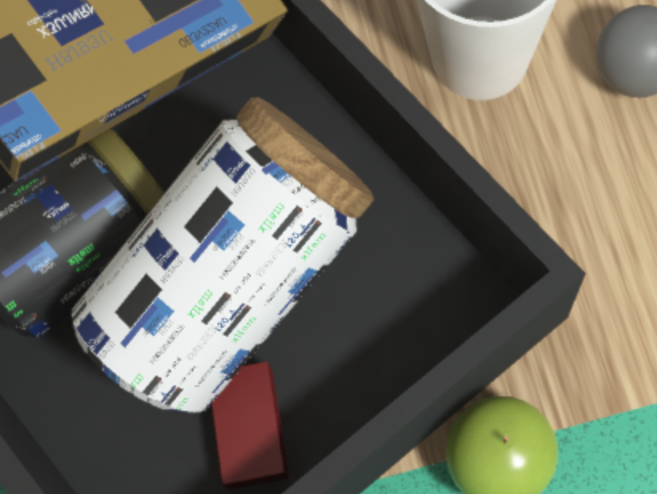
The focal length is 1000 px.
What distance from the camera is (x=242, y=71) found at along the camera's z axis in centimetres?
68.0

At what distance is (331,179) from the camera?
493 mm

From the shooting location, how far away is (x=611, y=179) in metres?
0.629

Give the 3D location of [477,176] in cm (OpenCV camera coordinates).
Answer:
(8.3, -3.9, 55.6)

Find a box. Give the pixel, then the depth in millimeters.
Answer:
[98, 31], 563 millimeters

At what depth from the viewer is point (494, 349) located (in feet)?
1.694

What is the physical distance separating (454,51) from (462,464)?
0.245m

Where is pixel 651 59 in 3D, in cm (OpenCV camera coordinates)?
(19.6, -11.4, 60.3)

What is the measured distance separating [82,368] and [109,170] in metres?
0.122

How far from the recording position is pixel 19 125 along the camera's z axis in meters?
0.537

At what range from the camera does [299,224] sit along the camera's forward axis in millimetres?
495

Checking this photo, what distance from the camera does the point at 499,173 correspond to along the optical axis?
0.638m

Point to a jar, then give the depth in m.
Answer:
[53,232], 0.564 m

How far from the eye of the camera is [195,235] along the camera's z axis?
0.498 m

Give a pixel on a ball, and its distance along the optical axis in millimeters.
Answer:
[641, 51], 603 millimeters
